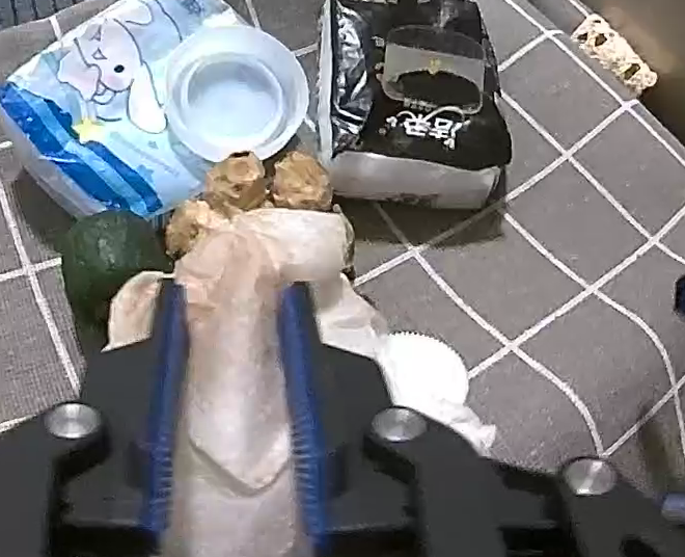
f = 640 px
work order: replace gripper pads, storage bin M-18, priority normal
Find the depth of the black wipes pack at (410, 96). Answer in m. The estimated depth of the black wipes pack at (410, 96) from the camera is 0.166 m.
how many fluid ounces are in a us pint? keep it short 16 fluid ounces
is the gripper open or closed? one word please open
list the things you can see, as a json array ["blue and white soft pack", "clear plastic container", "black soft pack", "dark green round object", "brown lumpy objects", "pale crumpled bag-like item", "white ridged lid", "grey checked cloth", "gripper"]
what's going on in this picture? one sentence a black gripper with blue-lined jaws is reaching over a pale crumpled item on a grey checked cloth, with soft packs, a clear container and some brown and green objects nearby.
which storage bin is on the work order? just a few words bin M-18
